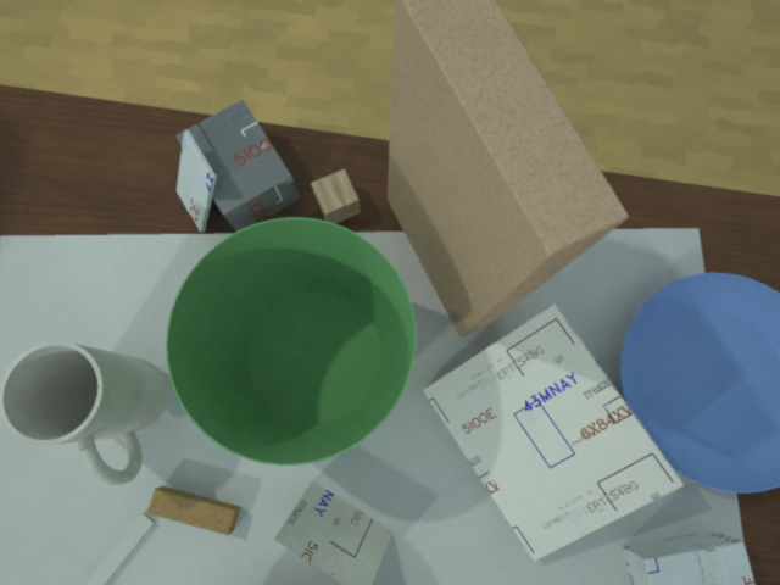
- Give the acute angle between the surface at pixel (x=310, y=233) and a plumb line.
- 2°
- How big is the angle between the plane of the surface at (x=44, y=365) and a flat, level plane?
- 90°
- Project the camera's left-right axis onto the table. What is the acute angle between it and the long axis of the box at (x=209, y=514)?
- 14°
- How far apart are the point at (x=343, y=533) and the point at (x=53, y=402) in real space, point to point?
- 23.6 centimeters
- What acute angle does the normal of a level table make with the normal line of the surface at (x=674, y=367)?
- 0°
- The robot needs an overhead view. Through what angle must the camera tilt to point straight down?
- 12°
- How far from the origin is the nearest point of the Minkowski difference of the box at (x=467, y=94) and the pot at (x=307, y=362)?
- 4.1 centimeters
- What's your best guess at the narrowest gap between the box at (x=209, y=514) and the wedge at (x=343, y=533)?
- 3.9 centimeters
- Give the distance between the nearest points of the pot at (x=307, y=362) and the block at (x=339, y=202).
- 4.9 centimeters
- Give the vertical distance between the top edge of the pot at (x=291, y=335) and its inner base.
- 12.6 centimeters
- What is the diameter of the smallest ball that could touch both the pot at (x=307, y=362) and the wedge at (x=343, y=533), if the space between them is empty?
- 4.2 centimeters
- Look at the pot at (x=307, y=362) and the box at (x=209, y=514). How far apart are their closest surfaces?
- 6.8 centimeters
